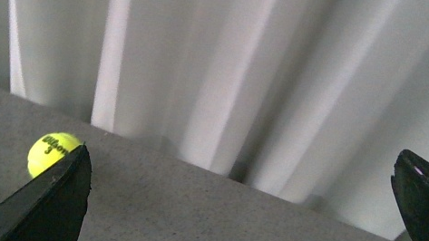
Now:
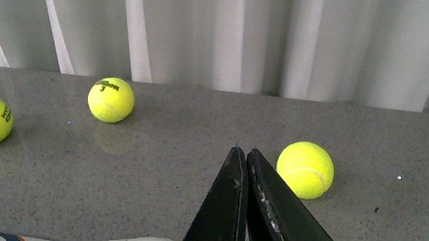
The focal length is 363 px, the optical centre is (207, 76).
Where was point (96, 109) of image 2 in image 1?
[34, 170]
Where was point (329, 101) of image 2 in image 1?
[300, 204]
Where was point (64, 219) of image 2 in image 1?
out of view
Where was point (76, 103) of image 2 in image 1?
[16, 144]
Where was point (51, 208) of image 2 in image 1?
out of view
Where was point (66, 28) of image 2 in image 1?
[26, 53]
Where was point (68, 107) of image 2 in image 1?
[5, 148]
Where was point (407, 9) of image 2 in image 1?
[413, 142]
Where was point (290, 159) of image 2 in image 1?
out of view
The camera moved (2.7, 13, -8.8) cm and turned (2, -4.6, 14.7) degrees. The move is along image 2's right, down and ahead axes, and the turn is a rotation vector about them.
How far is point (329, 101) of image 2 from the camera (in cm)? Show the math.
Match in image 1: (300, 204)
Lens distortion: small
With the camera's turn undone = (300, 204) rotated by (-2, 4.6, -14.7) degrees = (365, 189)
Disparity in y = 189 - 101 = 88 px
Pixels from centre = 189 - 76 = 113 px
Depth = (focal length · move down - pixels from centre · move ahead) / disparity = (363 · 13 - 113 · (-8.8)) / 88 = (4719 - (-994.4)) / 88 = 5713.4 / 88 = 64.9 cm
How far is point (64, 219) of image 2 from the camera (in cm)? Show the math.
Match in image 1: out of view, so can't triangulate
Depth by eye ≈ 41.2 cm
